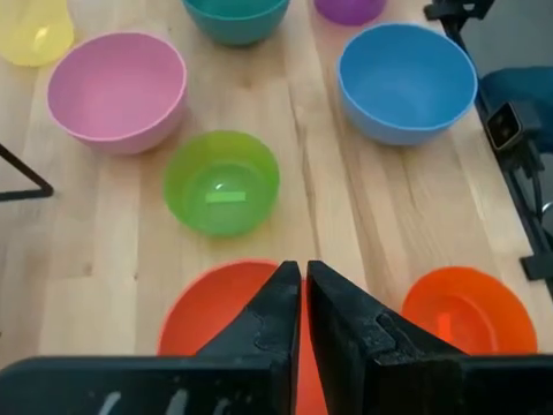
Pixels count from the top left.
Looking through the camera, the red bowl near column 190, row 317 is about 32.8 centimeters away.
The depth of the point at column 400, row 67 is 45.5 centimeters.
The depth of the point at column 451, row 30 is 52.3 centimeters.
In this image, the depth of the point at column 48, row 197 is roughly 41.6 centimeters.
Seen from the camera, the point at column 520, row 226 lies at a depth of 40.8 centimeters.
